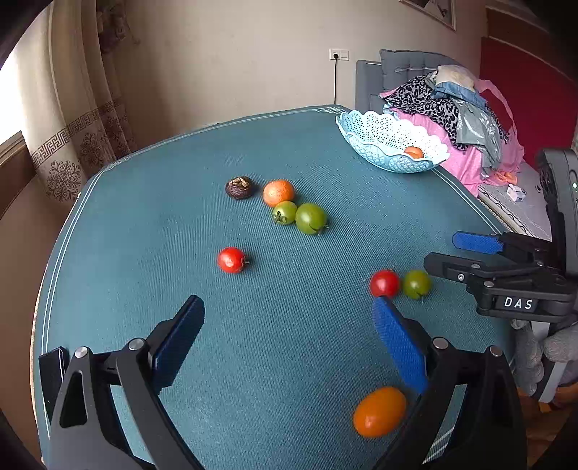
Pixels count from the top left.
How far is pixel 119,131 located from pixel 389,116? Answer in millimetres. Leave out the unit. 1149
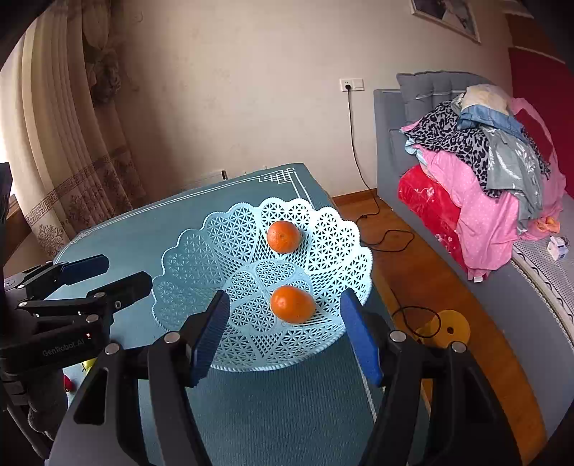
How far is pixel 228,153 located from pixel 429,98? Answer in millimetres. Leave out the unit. 1417
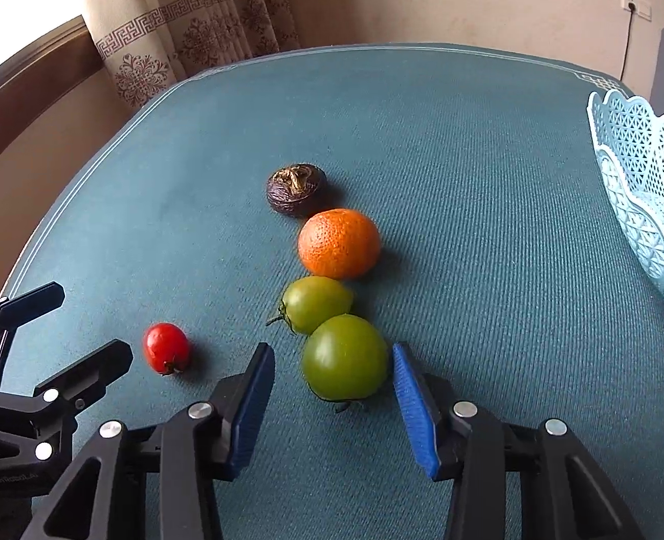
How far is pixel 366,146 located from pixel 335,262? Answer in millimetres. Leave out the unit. 126
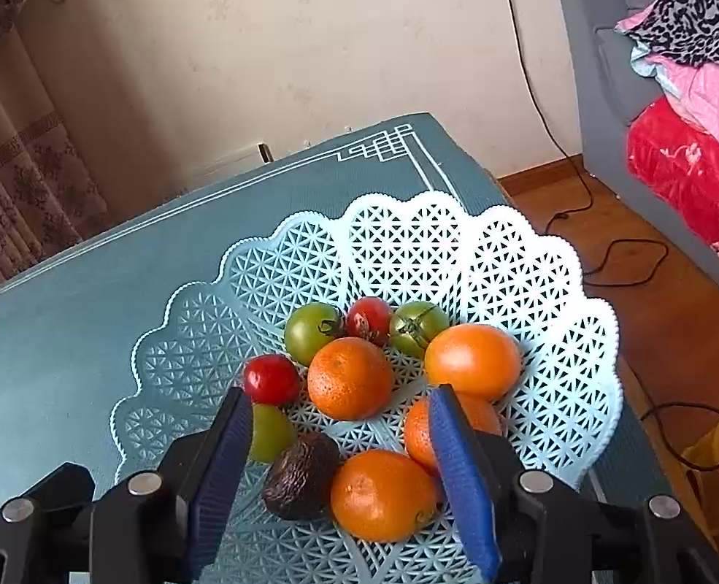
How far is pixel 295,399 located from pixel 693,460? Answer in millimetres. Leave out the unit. 821
